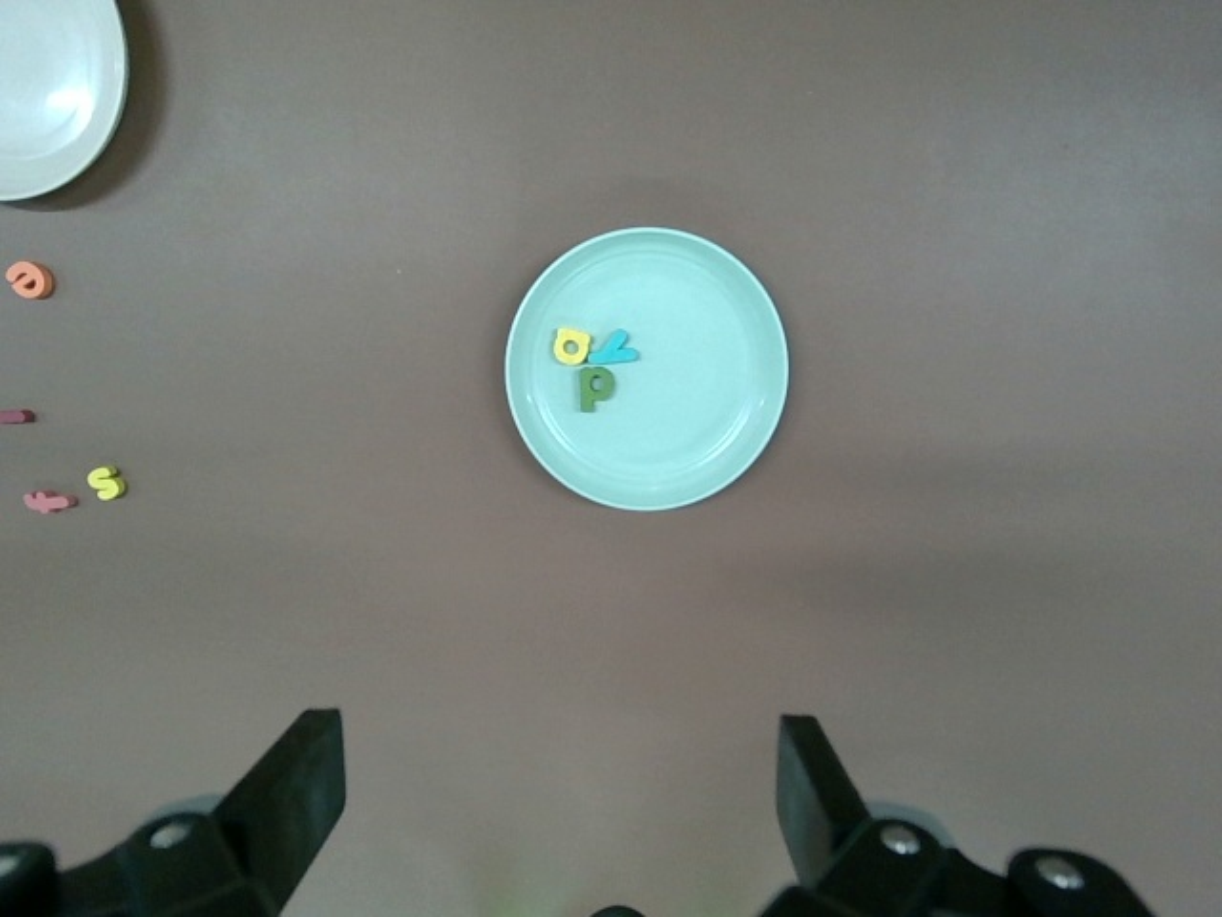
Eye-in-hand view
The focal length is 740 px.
Looking at the blue plate, how wide is it, in cm?
19.8
Camera-to-blue plate range, in cm?
55.0
